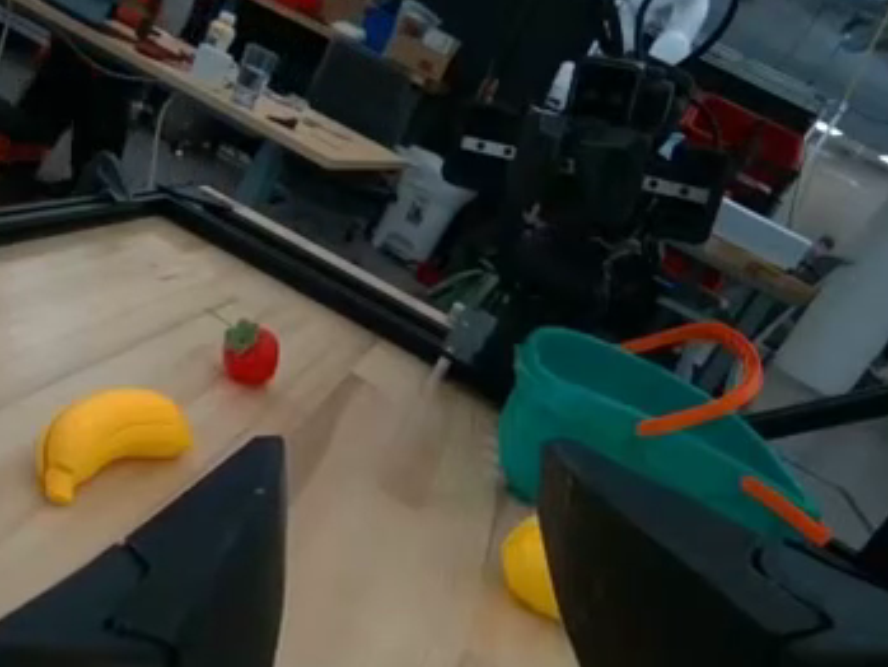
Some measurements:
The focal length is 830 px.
Prompt: If the red strawberry @ <248, 342> were pushed directly toward the centre of the photo, which way would it move in the image, right or left?
Response: right

Prompt: If you had to point to where the banana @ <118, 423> is, would you point left or right of centre?
Response: left

Prompt: If the image centre were the origin and the x-axis pointed right, would the banana's x value be negative or positive?
Response: negative

